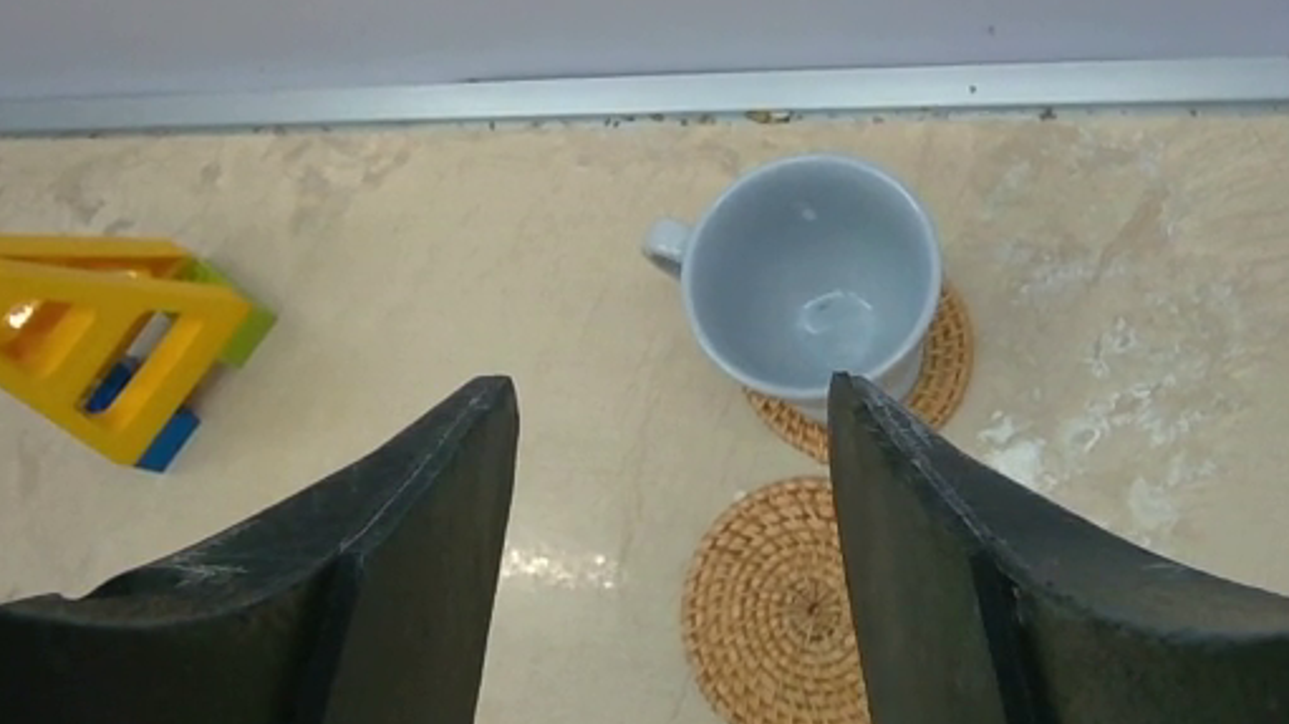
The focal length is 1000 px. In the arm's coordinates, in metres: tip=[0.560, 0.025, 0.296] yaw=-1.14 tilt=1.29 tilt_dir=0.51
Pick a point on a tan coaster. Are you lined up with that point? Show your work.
Tan coaster: pixel (770, 642)
Going straight down, the gripper lands at: (855, 583)
Error right in the picture ≈ -0.034 m
Error up in the picture ≈ -0.021 m
Picture right, in the arm's axes = (cos(yaw), sin(yaw)) = (cos(-1.14), sin(-1.14)) = (0.418, -0.909)
Picture up, in the arm's axes = (-sin(yaw), cos(yaw)) = (0.909, 0.418)
Move = error right × picture right + error up × picture up = -0.034 × (0.418, -0.909) + (-0.021) × (0.909, 0.418) = (-0.033, 0.022) m
New position = tip + move = (0.560, 0.025) + (-0.033, 0.022) = (0.527, 0.047) m
Distance to move = √((-0.033)² + 0.022²) = 0.040 m
Lined up (within 0.02 m)? 0.040 ≥ 0.02, so no
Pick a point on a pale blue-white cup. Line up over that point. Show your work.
Pale blue-white cup: pixel (810, 273)
Going straight down, the gripper lands at: (855, 583)
Error right in the picture ≈ -0.004 m
Error up in the picture ≈ 0.111 m
Picture right, in the arm's axes = (cos(yaw), sin(yaw)) = (cos(-1.14), sin(-1.14)) = (0.418, -0.909)
Picture up, in the arm's axes = (-sin(yaw), cos(yaw)) = (0.909, 0.418)
Move = error right × picture right + error up × picture up = -0.004 × (0.418, -0.909) + 0.111 × (0.909, 0.418) = (0.099, 0.050) m
New position = tip + move = (0.560, 0.025) + (0.099, 0.050) = (0.659, 0.075) m
Distance to move = √(0.099² + 0.050²) = 0.111 m
Already lined up (within 0.02 m)? 0.111 ≥ 0.02, so no
